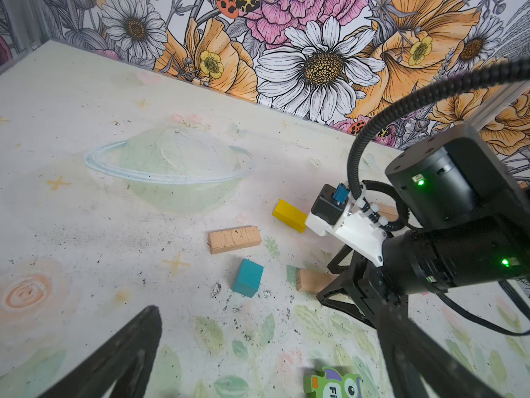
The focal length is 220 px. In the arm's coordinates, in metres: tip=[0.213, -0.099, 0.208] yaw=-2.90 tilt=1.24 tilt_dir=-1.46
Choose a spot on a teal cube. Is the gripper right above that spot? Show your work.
Teal cube: at (249, 274)
Where the gripper would land: (199, 377)
Offset right in the picture ≈ 0.037 m
Offset up in the picture ≈ 0.095 m
Picture right, in the arm's axes = (cos(yaw), sin(yaw)) = (cos(-2.90), sin(-2.90)) = (-0.971, -0.239)
Picture up, in the arm's axes = (-sin(yaw), cos(yaw)) = (0.239, -0.971)
Move = offset right × picture right + offset up × picture up = 0.037 × (-0.971, -0.239) + 0.095 × (0.239, -0.971) = (-0.013, -0.101) m
Goal = tip + move = (0.213, -0.099) + (-0.013, -0.101) = (0.200, -0.200) m
Distance to move = √((-0.013)² + (-0.101)²) = 0.102 m
Lined up (within 0.02 m)? 0.102 ≥ 0.02, so no
